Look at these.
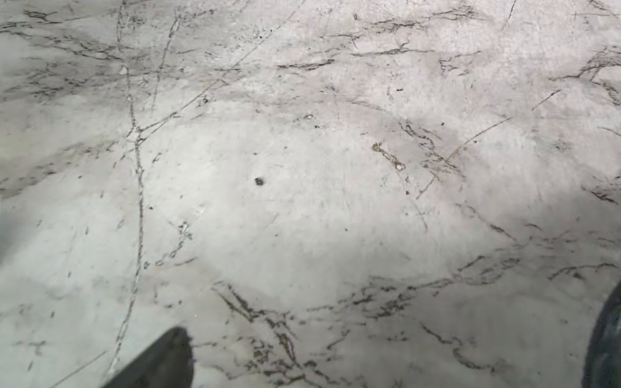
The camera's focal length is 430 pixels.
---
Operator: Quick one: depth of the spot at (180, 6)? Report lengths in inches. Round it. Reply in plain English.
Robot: The estimated depth of the spot at (180, 6) from the camera is 10 inches.
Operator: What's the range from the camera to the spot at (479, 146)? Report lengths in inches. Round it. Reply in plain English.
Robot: Relative to the camera, the spot at (479, 146) sits at a depth of 8 inches.
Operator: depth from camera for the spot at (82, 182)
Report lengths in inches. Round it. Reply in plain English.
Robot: The scene depth at the spot at (82, 182) is 8 inches.
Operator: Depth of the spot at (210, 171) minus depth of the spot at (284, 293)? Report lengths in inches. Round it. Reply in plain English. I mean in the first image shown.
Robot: The spot at (210, 171) is more remote from the camera than the spot at (284, 293) by 1 inch.
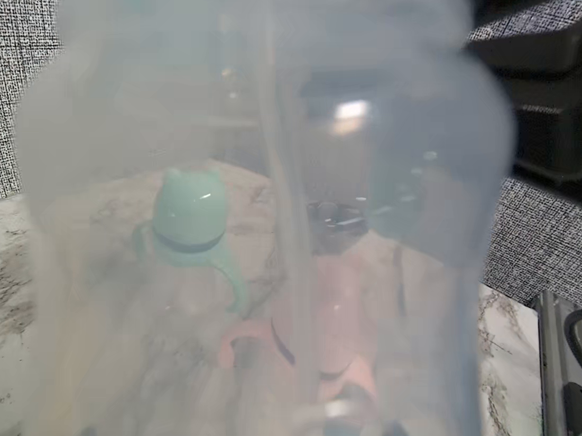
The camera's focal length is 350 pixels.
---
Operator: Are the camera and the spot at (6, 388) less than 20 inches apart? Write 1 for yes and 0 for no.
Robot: 1
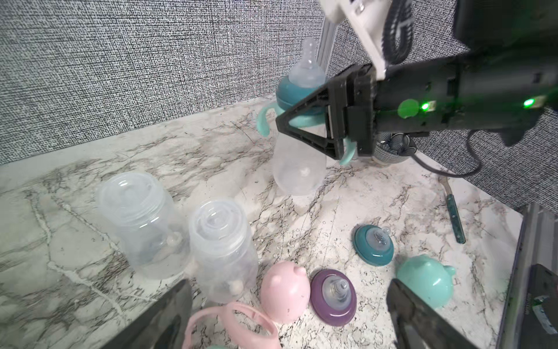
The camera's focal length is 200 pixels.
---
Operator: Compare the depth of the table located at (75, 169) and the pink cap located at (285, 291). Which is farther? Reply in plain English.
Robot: Between the table located at (75, 169) and the pink cap located at (285, 291), the more distant from the lens is the table.
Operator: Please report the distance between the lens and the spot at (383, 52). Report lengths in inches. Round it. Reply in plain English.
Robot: Relative to the camera, the spot at (383, 52) sits at a depth of 6 inches.
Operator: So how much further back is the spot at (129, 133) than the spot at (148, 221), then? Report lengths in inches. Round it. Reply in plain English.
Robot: The difference in camera distance, the spot at (129, 133) minus the spot at (148, 221), is 9 inches.
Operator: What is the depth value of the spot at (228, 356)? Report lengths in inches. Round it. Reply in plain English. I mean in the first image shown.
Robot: The spot at (228, 356) has a depth from the camera of 7 inches.
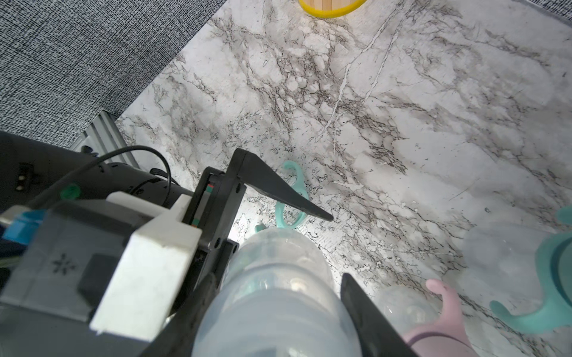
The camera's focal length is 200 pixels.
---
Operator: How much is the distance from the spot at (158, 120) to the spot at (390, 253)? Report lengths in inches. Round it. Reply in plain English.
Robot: The spot at (158, 120) and the spot at (390, 253) sit about 21 inches from each other.
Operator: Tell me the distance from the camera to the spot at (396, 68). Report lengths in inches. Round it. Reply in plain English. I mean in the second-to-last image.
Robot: The spot at (396, 68) lies at roughly 6 inches from the camera.
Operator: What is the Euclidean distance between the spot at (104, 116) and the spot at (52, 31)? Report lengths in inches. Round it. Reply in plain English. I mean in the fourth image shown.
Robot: The real-world distance between the spot at (104, 116) and the spot at (52, 31) is approximately 7 inches.
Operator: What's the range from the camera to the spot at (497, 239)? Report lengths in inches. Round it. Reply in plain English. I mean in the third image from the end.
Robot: The picture puts the spot at (497, 239) at a depth of 25 inches.
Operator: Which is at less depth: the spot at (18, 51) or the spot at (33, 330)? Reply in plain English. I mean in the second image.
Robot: Between the spot at (18, 51) and the spot at (33, 330), the one more in the foreground is the spot at (33, 330).
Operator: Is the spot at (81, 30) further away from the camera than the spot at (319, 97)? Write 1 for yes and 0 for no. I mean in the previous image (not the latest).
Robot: 1
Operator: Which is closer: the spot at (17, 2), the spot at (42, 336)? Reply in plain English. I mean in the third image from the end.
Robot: Looking at the spot at (17, 2) and the spot at (42, 336), the camera sits closer to the spot at (42, 336).
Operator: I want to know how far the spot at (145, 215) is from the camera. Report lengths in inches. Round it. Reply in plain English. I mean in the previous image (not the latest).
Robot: Judging by eye, the spot at (145, 215) is 7 inches from the camera.
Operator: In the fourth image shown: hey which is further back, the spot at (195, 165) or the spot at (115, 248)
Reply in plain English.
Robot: Between the spot at (195, 165) and the spot at (115, 248), the more distant from the lens is the spot at (195, 165).
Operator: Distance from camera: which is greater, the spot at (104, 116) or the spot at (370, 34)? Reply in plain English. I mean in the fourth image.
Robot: Seen from the camera, of the spot at (104, 116) and the spot at (370, 34) the further one is the spot at (104, 116).
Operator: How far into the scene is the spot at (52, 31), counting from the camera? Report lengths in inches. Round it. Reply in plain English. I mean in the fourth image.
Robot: The spot at (52, 31) is at a depth of 16 inches.
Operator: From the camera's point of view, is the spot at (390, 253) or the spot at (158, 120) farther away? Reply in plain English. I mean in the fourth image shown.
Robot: Between the spot at (158, 120) and the spot at (390, 253), the object deeper in the scene is the spot at (158, 120).
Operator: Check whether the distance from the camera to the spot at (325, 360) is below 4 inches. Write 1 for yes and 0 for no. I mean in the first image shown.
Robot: 0
